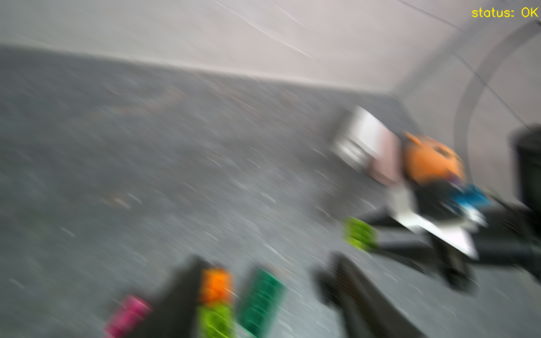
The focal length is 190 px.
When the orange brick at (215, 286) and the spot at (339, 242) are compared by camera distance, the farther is the spot at (339, 242).
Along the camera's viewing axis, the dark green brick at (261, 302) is 248 mm out.
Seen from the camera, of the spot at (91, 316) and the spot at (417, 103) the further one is the spot at (417, 103).
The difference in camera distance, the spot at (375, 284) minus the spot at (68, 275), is 121 mm.
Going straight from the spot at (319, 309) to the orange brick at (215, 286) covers 161 mm.
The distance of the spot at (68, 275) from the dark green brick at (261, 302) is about 224 mm.
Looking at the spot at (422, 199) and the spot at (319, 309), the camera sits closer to the spot at (422, 199).
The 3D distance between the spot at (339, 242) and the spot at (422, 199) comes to 202 mm.
